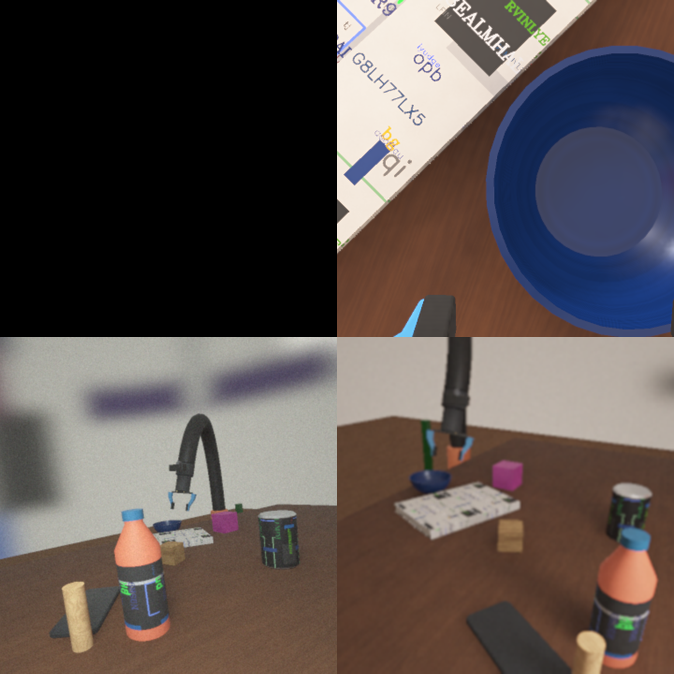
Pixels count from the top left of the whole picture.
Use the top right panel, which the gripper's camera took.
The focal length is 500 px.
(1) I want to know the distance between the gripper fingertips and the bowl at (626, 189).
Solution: around 104 millimetres
